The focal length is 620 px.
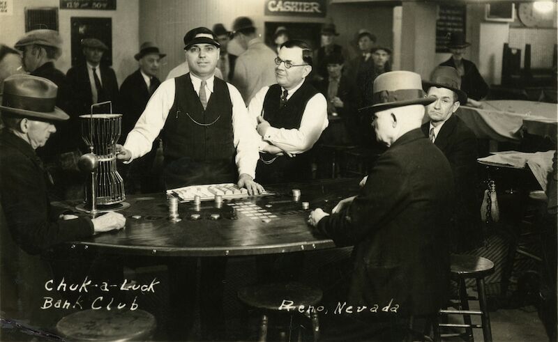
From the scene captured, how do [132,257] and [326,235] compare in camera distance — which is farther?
[132,257]

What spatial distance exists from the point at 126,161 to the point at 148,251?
1.18 meters

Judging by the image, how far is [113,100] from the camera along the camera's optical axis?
245 inches

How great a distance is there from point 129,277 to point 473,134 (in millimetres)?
2691

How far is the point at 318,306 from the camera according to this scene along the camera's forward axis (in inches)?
123

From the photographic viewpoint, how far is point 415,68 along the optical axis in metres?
7.32

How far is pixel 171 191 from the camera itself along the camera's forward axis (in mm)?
3658

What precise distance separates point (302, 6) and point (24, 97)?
6753 millimetres

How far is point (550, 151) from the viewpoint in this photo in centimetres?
462

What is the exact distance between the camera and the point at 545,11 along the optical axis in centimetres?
895

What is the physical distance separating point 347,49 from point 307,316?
22.9ft

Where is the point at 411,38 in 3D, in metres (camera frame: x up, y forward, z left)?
(1.57, 7.30, -1.57)

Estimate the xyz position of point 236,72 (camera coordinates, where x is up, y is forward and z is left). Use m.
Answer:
(1.04, 6.50, 0.45)

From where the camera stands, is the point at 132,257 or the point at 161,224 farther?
the point at 132,257

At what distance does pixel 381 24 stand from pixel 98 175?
22.9ft

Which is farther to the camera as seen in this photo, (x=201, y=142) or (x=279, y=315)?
(x=201, y=142)

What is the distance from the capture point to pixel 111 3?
6.88m

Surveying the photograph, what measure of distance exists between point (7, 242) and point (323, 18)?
699 cm

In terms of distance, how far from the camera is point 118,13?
691cm

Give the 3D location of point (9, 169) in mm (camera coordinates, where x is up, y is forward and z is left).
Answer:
(6, 2697, 1181)

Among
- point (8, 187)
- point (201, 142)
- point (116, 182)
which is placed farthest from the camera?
point (201, 142)

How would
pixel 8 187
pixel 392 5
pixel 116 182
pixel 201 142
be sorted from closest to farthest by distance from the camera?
pixel 8 187 < pixel 116 182 < pixel 201 142 < pixel 392 5

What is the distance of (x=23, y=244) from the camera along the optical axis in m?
2.68
